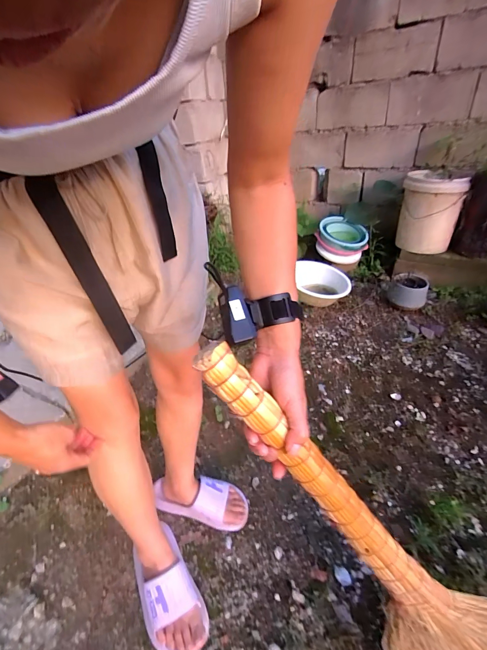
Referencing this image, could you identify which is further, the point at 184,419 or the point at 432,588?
the point at 184,419

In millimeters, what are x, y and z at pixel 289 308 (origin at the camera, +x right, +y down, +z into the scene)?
(55, -20, 386)

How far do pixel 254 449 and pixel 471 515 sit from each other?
0.83 meters

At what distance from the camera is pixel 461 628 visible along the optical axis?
486 mm

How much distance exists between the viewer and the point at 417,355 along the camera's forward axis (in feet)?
4.25

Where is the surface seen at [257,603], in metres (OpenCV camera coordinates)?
(0.029, 0.602, 0.691)

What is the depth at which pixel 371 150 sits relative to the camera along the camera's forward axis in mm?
1807

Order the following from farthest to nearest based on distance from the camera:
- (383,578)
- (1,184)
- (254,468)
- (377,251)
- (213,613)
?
1. (377,251)
2. (254,468)
3. (213,613)
4. (383,578)
5. (1,184)

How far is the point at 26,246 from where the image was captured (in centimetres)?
41.3

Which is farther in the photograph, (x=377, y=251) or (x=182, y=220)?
(x=377, y=251)

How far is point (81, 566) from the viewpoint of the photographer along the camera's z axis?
76.3 cm

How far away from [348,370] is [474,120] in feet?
4.14

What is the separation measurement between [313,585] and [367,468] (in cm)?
34.6

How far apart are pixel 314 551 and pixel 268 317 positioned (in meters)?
0.69

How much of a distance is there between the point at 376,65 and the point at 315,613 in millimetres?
2192

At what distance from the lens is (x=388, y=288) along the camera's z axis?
173.8 centimetres

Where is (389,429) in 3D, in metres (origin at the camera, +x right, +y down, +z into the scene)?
(0.479, 0.343, 1.048)

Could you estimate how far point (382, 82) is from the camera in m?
1.64

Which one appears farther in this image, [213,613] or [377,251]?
[377,251]

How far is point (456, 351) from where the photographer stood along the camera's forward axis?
1301mm

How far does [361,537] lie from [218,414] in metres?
0.72

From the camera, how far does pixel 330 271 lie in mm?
1757

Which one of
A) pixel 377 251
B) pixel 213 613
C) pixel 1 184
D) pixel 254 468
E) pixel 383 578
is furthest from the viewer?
pixel 377 251
